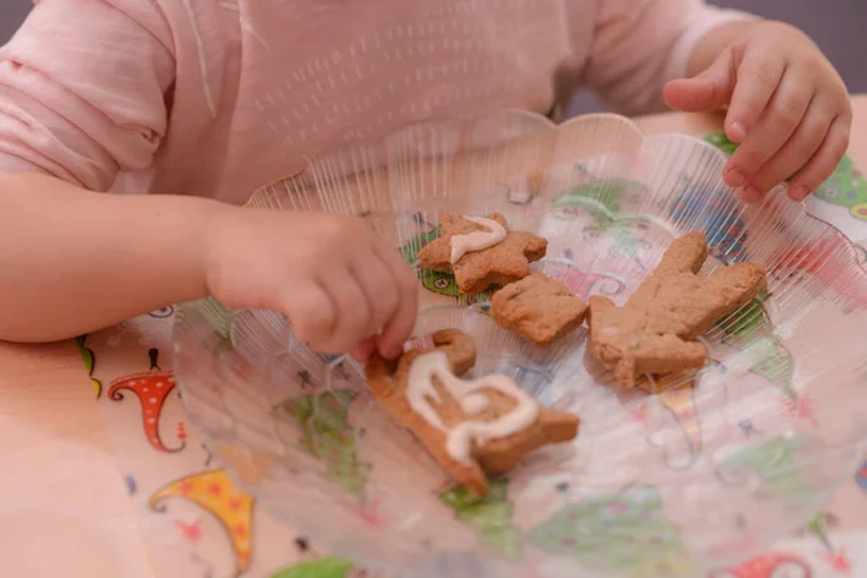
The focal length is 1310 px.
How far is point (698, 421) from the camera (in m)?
0.444
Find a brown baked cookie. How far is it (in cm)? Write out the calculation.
Position in the image: (463, 416)
Edge pixels: (370, 361), (565, 441)
Span in the image = sqrt((565 - 370)**2 + (441 - 361)**2) = 211 px
Real span ~ 6.9 cm
Depth = focal length * real span / span in the image = 1310 * 6.9 / 211 = 42.8 cm
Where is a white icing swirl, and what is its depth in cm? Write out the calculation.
Position in the image: (467, 403)
Edge pixels: (408, 380), (526, 428)
Span in the image = sqrt((526 - 408)**2 + (428 - 380)**2) = 127 px
Real span ~ 4.2 cm
Depth = focal length * real span / span in the image = 1310 * 4.2 / 127 = 43.3 cm
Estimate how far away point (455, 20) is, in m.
0.584
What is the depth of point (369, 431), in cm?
43.4
